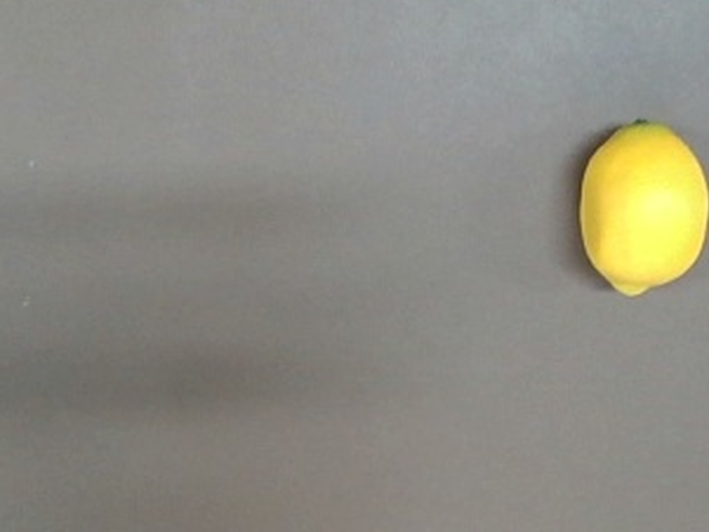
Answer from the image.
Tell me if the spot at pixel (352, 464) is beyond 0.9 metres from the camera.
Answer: no
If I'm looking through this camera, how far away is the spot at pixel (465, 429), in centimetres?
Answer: 54.6 centimetres
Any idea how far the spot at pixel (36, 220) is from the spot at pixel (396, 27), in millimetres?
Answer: 233 millimetres
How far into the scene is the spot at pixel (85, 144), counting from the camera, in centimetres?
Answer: 51.9 centimetres
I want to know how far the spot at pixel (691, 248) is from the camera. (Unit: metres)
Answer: 0.477 metres
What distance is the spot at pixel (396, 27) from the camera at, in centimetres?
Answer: 50.3 centimetres
